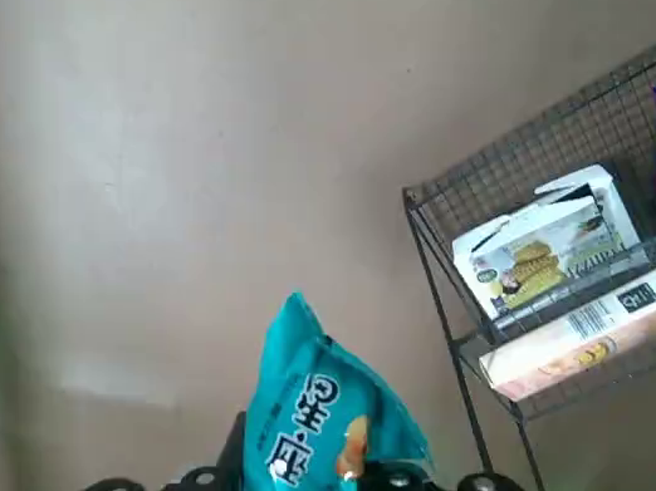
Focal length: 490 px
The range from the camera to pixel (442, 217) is 513 mm.
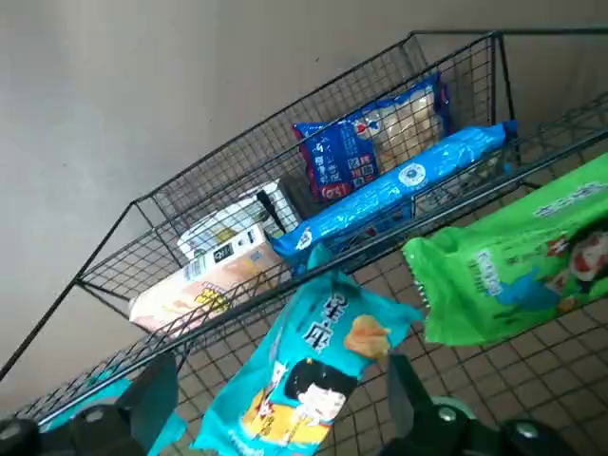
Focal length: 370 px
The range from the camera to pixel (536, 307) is 143 mm.
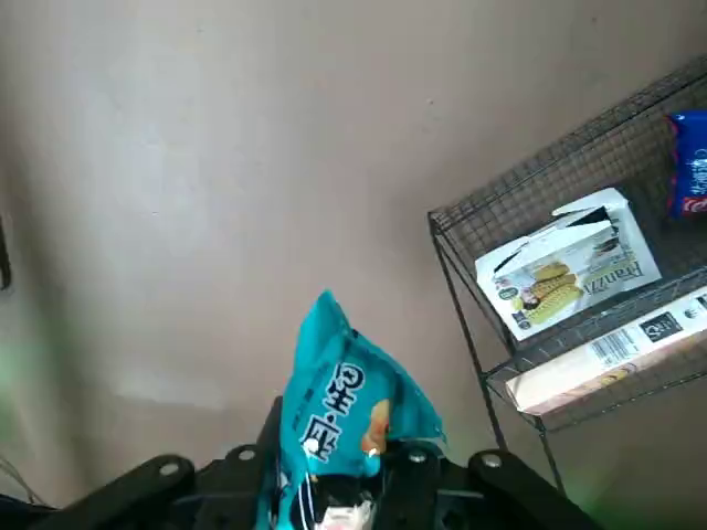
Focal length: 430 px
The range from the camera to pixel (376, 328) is 551 mm.
